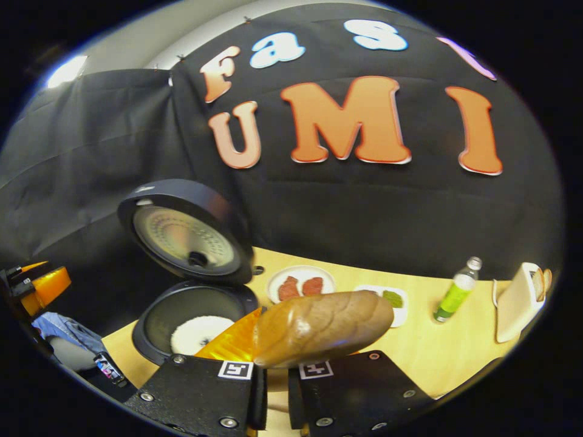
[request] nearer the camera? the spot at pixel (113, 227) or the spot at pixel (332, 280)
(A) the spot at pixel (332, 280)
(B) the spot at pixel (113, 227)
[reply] (A)
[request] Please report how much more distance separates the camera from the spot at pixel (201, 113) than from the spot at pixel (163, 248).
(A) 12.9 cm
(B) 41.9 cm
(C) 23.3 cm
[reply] (B)
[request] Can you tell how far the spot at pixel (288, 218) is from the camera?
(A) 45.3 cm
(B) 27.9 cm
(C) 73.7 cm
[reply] (C)
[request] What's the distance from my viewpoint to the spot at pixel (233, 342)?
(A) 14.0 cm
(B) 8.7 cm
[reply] (B)
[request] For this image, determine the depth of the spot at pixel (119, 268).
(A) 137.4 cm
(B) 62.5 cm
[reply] (B)
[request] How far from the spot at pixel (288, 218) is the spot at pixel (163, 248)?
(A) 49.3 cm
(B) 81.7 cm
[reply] (A)
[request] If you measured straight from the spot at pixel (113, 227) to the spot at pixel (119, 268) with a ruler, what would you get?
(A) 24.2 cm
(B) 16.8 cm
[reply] (A)
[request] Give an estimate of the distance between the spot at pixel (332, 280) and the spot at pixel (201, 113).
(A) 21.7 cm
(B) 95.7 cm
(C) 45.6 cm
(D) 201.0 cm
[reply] (B)
